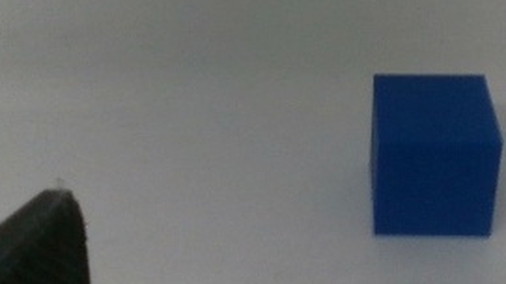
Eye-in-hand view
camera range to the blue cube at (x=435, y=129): 0.341 meters
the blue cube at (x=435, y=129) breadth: 0.050 meters
